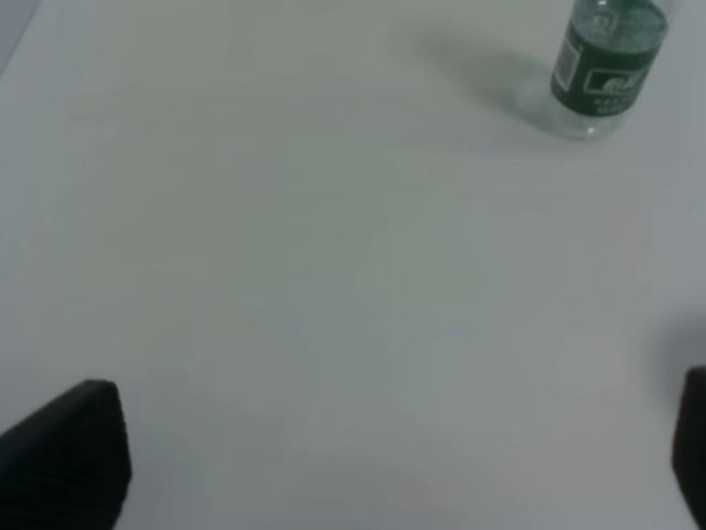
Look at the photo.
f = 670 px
- Which of the spot at x=77, y=491 and the spot at x=30, y=75 is at the greater distance from the camera? Answer in a sentence.
- Comparing the spot at x=30, y=75 and the spot at x=77, y=491, the more distant object is the spot at x=30, y=75.
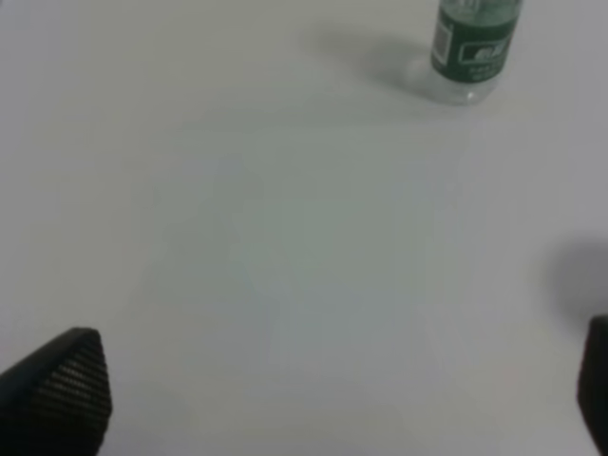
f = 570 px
- Which of the spot at x=80, y=429 and the spot at x=150, y=378 is at the greater distance from the camera? Answer in a sentence.
- Comparing the spot at x=150, y=378 and the spot at x=80, y=429, the more distant object is the spot at x=150, y=378.
